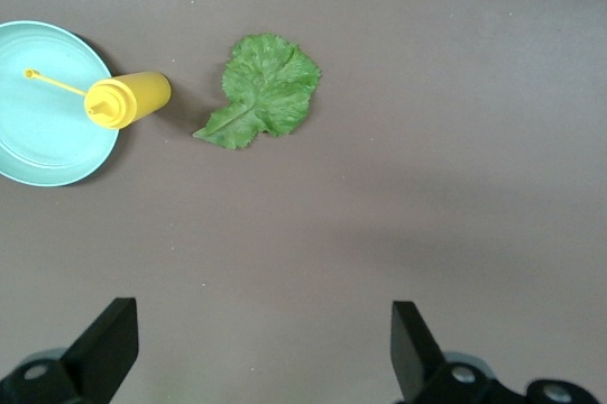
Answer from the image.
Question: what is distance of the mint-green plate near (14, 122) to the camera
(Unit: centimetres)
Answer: 53.7

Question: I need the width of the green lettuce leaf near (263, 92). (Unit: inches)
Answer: 4.4

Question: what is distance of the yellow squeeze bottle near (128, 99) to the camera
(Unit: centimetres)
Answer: 40.2

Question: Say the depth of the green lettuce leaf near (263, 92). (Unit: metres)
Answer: 0.532

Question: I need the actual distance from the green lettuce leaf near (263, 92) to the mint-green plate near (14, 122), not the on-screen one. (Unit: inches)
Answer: 12.3

